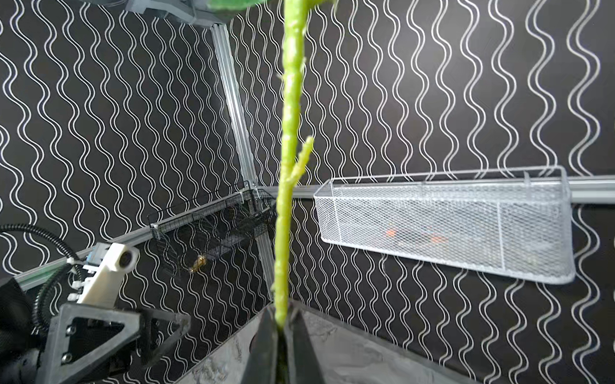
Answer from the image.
Query: Seen from the camera, which is farther off, the surface at (97,205) or the surface at (225,170)?
Result: The surface at (225,170)
Query: Could you estimate how far the surface at (447,139) is from the camera?
Result: Approximately 50.3 centimeters
Query: Looking from the camera, how much further away is the surface at (475,341) than the surface at (512,186)?
Result: Approximately 14.8 centimeters
Query: how far apart the surface at (512,186) and the surface at (225,170)
Result: Approximately 74.1 centimeters
Query: What's the depth to the surface at (511,362)?
Result: Approximately 53.6 centimeters
Query: How far into the scene is the surface at (33,72), counting from the camera?
Result: Approximately 45.4 centimeters
Query: In the actual world, the surface at (97,205) is how far from the surface at (475,341)?
Result: Approximately 91.0 centimeters
